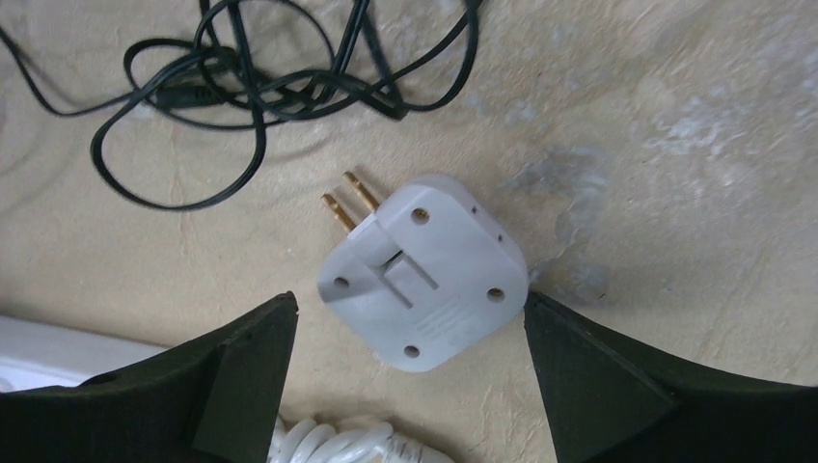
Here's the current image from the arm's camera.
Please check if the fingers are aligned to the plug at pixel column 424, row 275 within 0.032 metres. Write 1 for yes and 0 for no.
1
